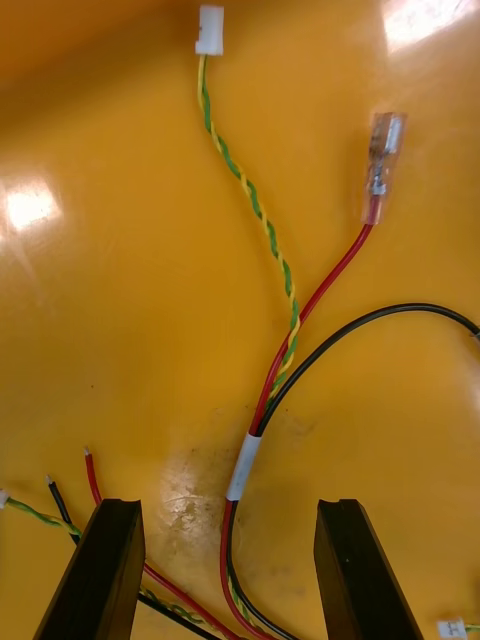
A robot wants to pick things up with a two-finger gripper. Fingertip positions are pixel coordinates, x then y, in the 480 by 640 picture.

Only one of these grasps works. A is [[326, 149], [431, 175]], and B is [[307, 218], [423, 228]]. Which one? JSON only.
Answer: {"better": "A", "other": "slips"}

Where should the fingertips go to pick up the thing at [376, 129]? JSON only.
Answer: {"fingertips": [[316, 159], [439, 177]]}

